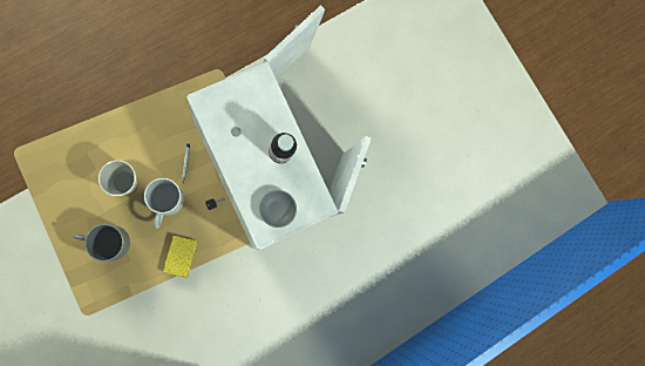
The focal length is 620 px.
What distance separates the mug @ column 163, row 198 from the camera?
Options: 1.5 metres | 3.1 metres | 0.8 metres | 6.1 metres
1.5 metres
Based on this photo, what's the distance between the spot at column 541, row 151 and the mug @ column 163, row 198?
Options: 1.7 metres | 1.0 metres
1.0 metres
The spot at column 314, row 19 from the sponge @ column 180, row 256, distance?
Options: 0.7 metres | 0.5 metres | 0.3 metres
0.7 metres
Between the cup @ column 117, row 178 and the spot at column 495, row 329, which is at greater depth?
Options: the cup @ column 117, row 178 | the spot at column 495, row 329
the cup @ column 117, row 178
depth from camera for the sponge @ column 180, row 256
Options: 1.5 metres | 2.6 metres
1.5 metres
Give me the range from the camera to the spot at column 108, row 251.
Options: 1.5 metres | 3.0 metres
1.5 metres
